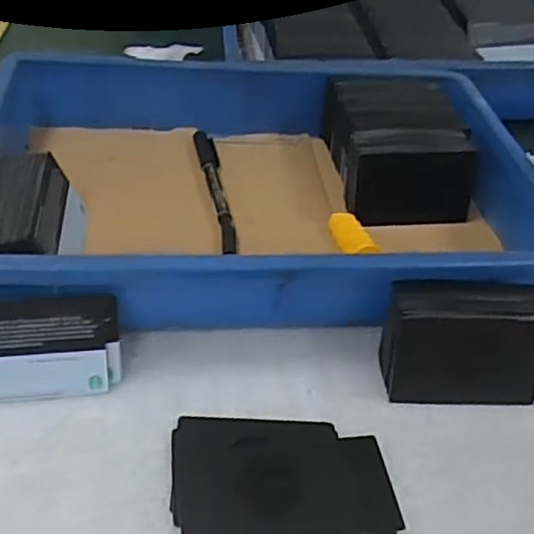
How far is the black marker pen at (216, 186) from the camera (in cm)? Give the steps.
Edge pixels: (201, 131), (233, 254)
Physical span across the view ≈ 9.5 cm
Span in pixels = √((233 - 201)² + (254 - 131)²) = 127 px
Focal length ≈ 650 px
Depth = focal length × physical span / span in pixels = 650 × 9.5 / 127 = 48.6 cm
